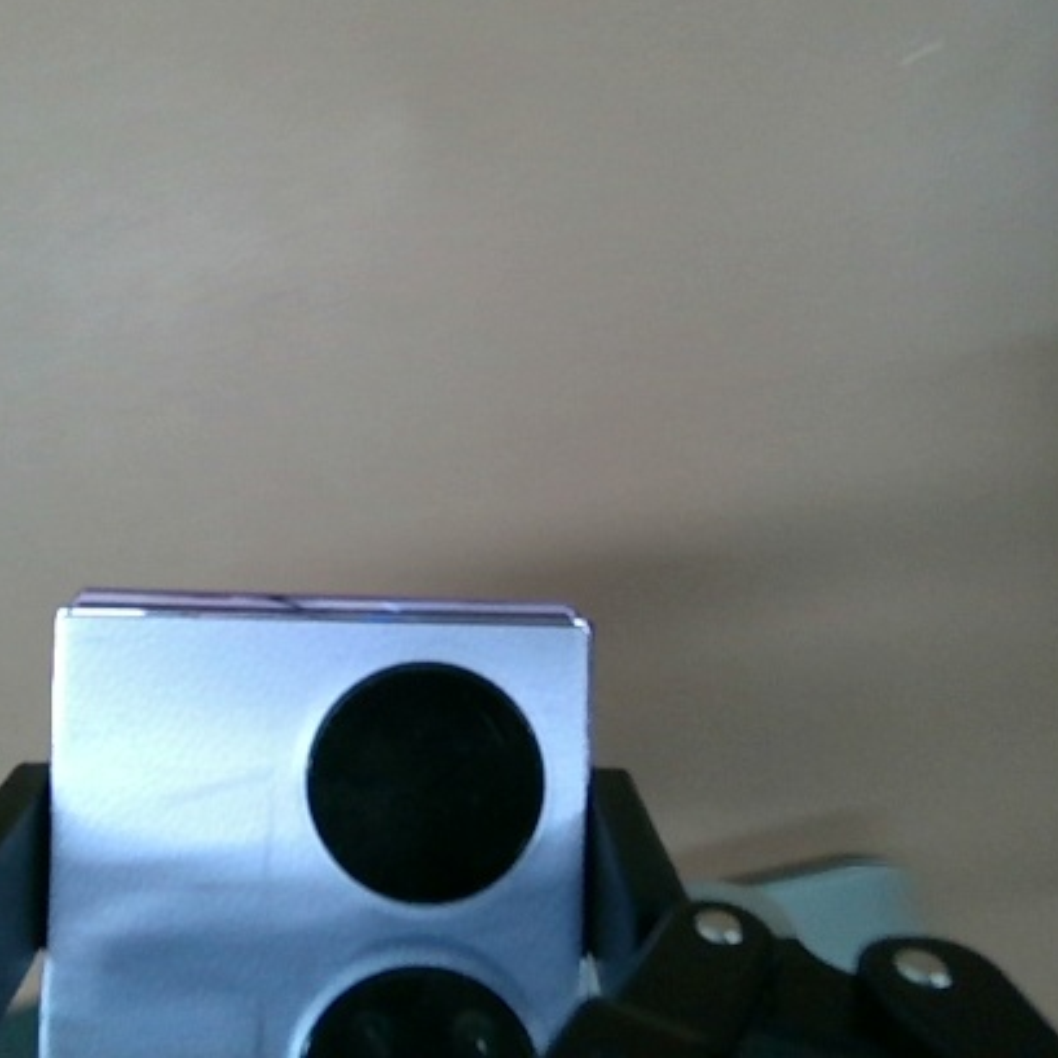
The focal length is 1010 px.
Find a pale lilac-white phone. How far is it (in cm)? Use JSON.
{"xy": [314, 816], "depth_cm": 13.5}
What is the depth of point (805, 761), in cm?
38.0
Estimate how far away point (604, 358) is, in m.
0.372
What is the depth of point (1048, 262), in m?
0.370
